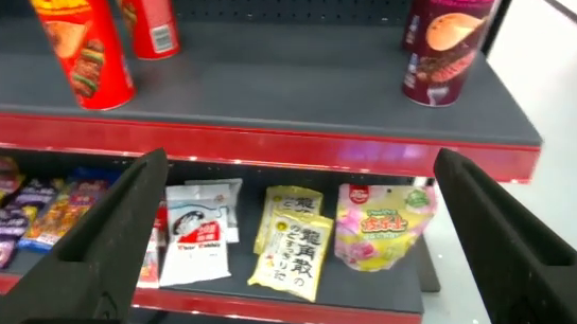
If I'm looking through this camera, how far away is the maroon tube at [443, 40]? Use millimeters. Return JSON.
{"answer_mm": 367}
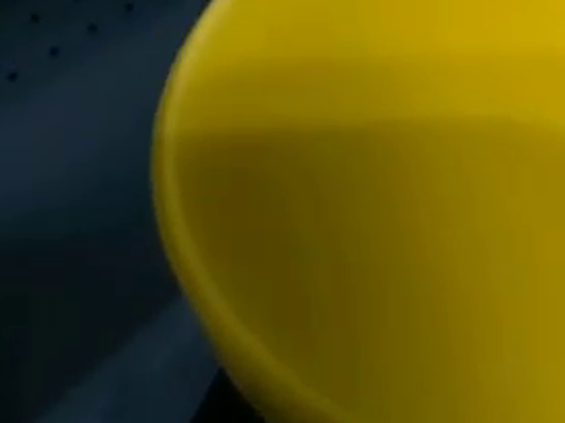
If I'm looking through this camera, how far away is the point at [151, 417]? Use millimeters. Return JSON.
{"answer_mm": 316}
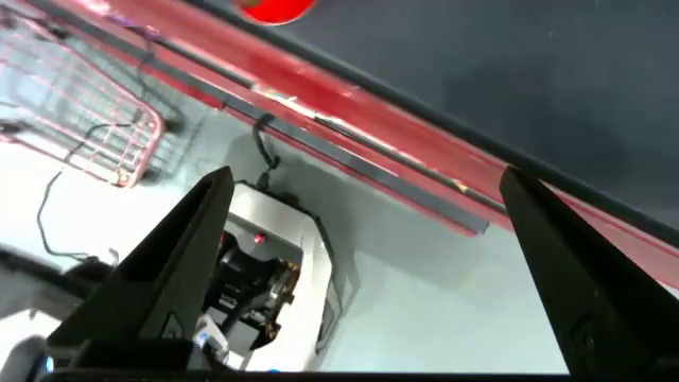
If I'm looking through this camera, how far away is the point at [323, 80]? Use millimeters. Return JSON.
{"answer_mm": 233}
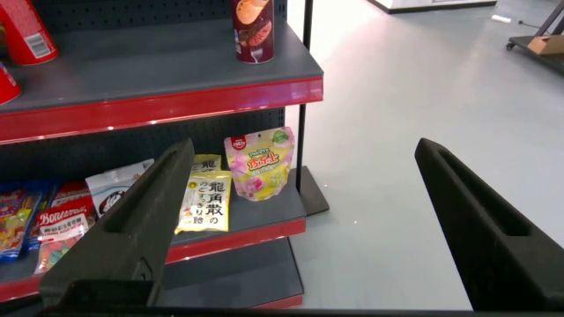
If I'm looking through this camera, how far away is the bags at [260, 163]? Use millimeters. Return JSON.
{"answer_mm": 753}
